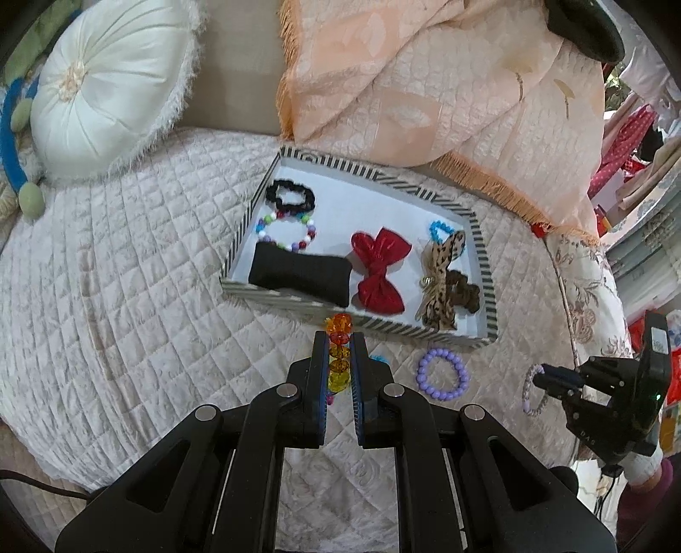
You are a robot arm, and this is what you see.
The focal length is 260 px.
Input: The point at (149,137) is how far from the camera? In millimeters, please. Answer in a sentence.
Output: From the lens, the point at (149,137) is about 277mm away.
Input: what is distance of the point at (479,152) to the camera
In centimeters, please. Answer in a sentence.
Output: Along the camera's viewing axis, the point at (479,152) is 38.7cm out.
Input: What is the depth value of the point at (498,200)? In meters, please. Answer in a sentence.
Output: The point at (498,200) appears at a camera distance of 0.485m.
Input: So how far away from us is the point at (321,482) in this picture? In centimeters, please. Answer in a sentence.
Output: The point at (321,482) is at a depth of 19.2cm.
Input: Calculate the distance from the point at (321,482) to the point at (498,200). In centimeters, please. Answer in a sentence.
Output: The distance from the point at (321,482) to the point at (498,200) is 59.8cm.
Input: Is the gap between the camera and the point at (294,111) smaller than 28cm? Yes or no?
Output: no
